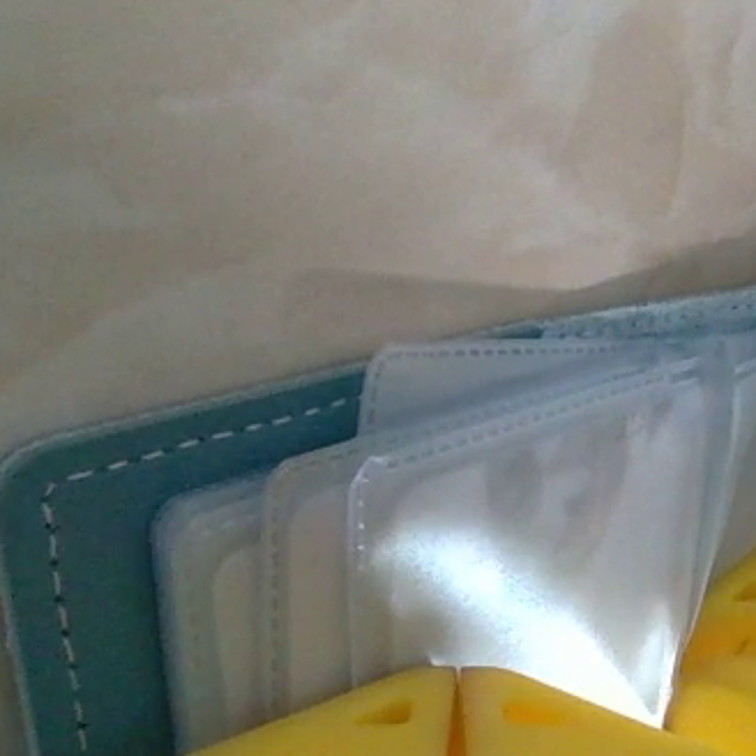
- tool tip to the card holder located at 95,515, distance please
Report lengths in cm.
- 4.3 cm
